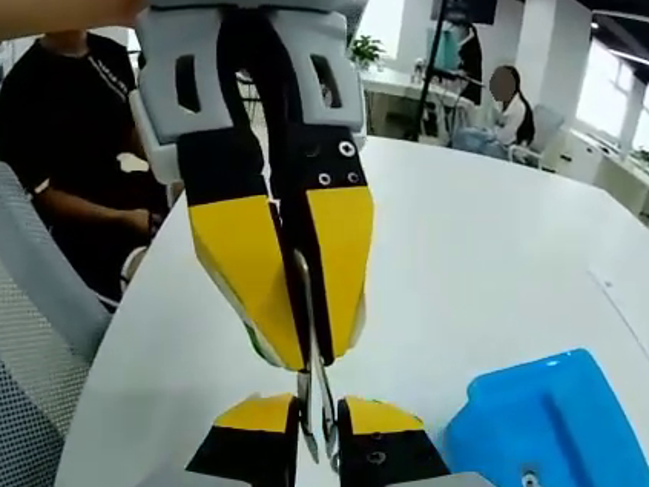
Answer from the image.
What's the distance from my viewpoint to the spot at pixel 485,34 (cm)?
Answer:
About 328.7 centimetres from the camera.
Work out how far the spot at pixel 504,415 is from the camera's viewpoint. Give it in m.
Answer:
About 0.184 metres from the camera.
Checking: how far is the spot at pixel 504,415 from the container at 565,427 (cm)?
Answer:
Straight line: 6.2 centimetres.
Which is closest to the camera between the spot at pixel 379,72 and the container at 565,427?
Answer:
That would be the container at 565,427.
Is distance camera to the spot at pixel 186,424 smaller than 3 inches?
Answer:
No
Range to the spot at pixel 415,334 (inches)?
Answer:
9.9 inches, roughly.
